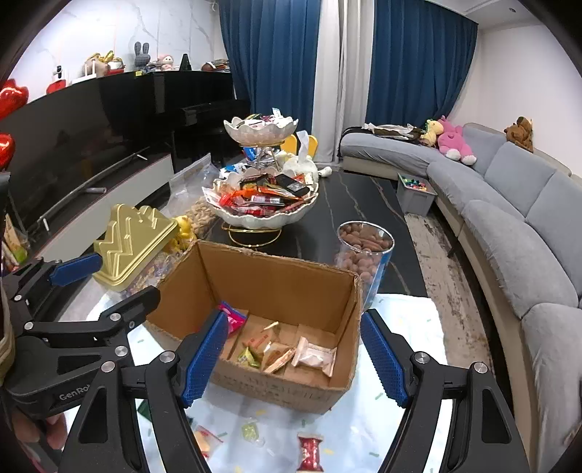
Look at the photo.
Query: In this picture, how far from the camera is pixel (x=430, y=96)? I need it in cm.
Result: 170.6
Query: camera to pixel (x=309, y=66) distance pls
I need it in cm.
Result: 178.1
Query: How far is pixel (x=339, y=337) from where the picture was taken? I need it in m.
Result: 0.311
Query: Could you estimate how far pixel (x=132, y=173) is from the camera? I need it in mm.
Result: 1140
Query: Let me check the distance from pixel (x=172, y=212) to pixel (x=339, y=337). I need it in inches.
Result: 19.8
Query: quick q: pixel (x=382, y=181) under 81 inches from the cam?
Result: Yes
